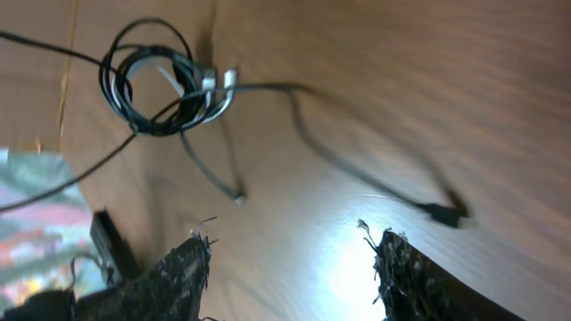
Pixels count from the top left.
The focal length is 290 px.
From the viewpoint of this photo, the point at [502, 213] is 7 in away.
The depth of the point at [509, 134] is 7 in.
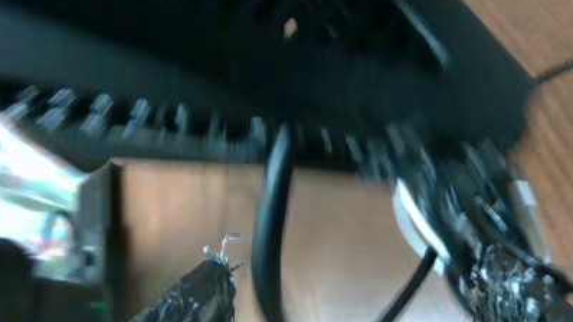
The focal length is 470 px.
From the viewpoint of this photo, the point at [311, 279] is 16 in away.
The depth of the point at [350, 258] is 15 in.
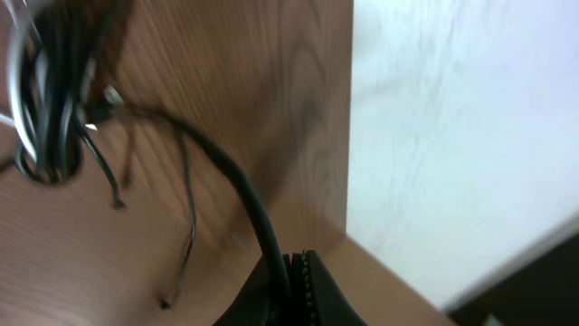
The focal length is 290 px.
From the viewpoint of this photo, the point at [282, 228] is 25 in away.
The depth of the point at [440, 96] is 15 in.
